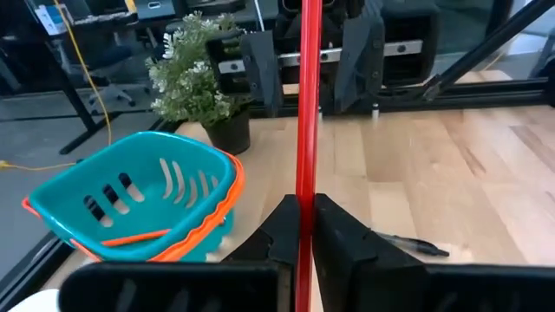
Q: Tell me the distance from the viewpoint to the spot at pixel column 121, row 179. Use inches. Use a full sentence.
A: The distance between the lens and the spot at pixel column 121, row 179 is 16.5 in.
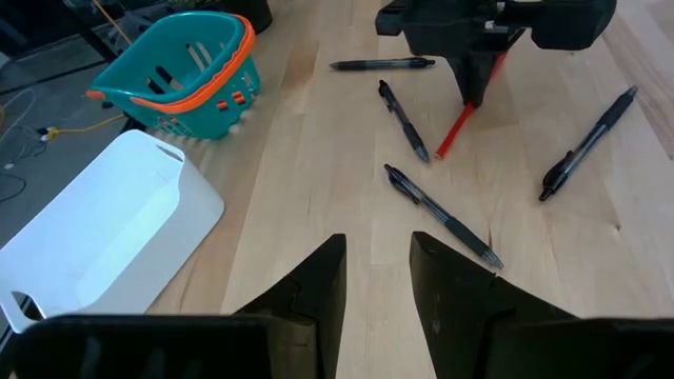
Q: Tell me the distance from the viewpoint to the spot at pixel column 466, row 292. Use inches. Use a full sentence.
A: The distance between the lens and the spot at pixel column 466, row 292 is 2.7 in.
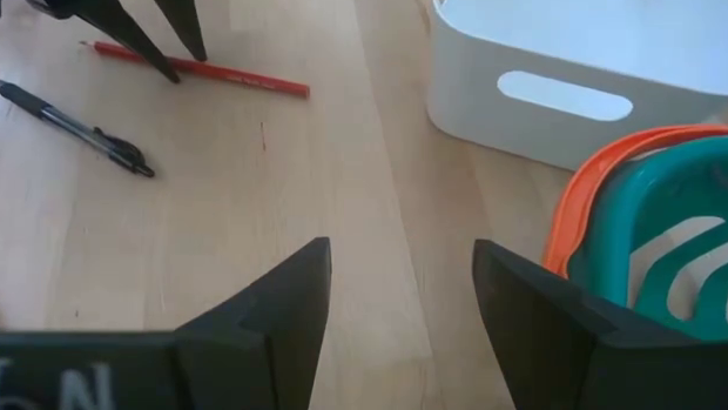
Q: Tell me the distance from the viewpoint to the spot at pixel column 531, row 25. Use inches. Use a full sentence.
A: The distance between the lens and the spot at pixel column 531, row 25 is 10.8 in.
